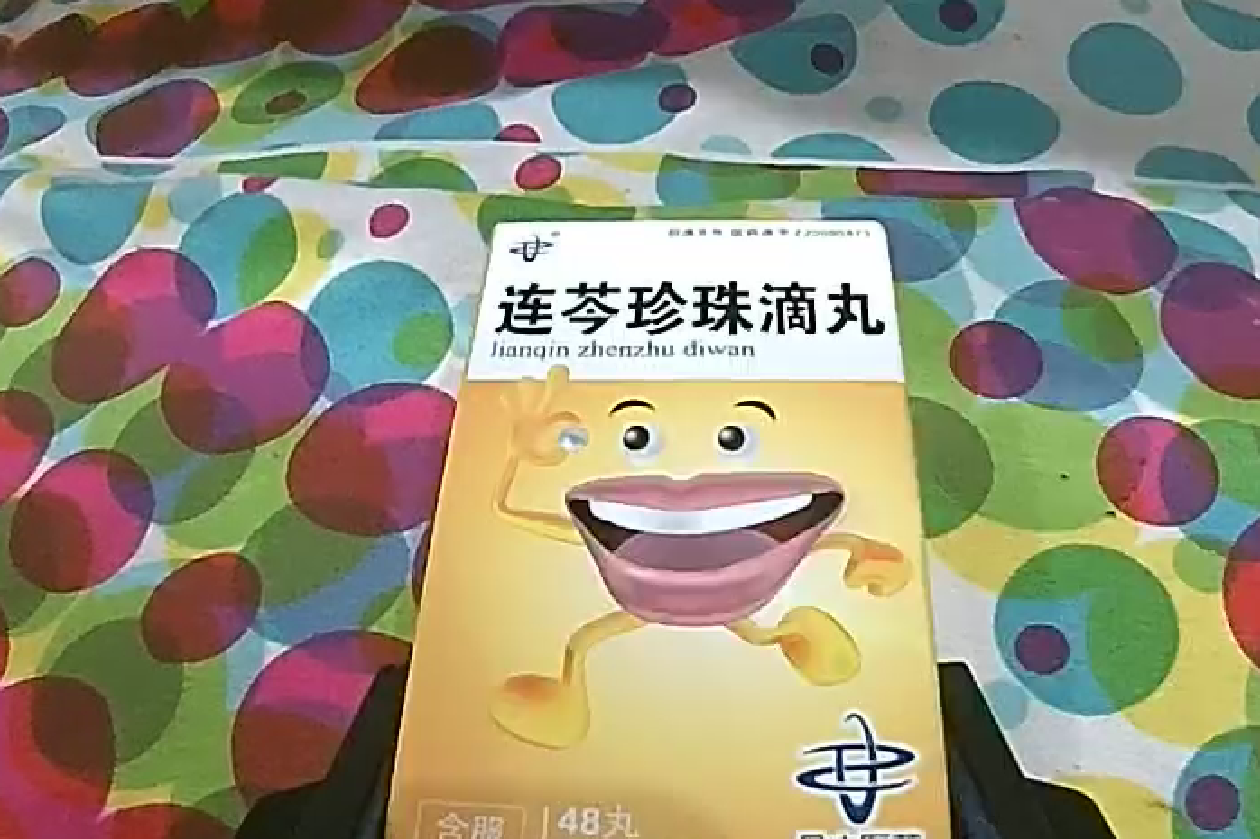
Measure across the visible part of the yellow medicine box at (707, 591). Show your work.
True size ≈ 4.9 cm
Opposite edges: (423, 591), (926, 591)
Size in pixels = 926 − 423 = 503 px
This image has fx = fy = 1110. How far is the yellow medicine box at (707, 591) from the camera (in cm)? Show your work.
Distance from the camera = focal length × true size ÷ size in pixels = 1110 × 4.9 ÷ 503 = 10.8 cm
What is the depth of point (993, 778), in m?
0.093
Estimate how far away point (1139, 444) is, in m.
0.149
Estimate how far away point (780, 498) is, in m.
0.112
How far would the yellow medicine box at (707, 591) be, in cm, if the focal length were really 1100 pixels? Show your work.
Distance from the camera = focal length × true size ÷ size in pixels = 1100 × 4.9 ÷ 503 = 10.7 cm
